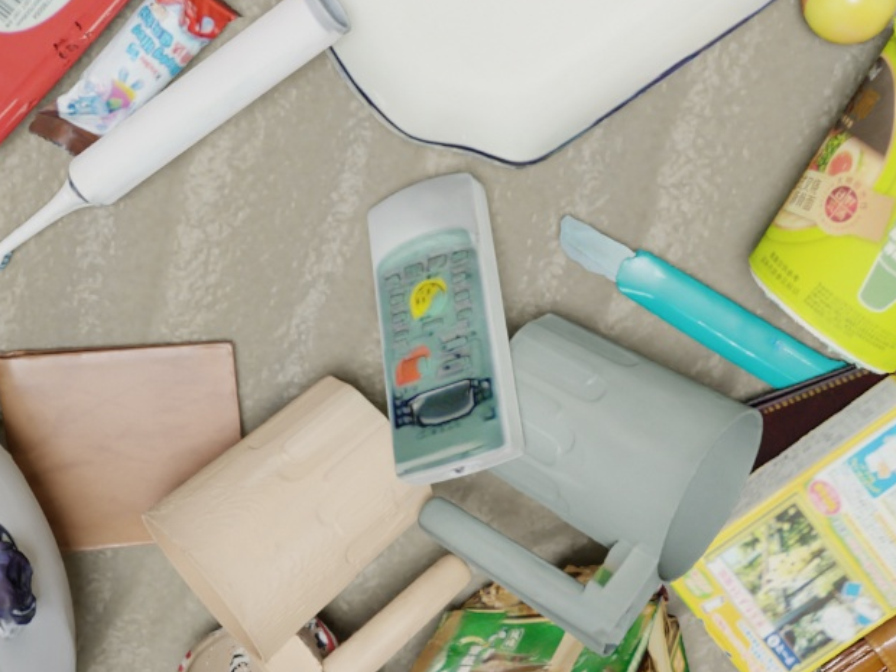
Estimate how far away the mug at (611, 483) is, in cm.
57.2
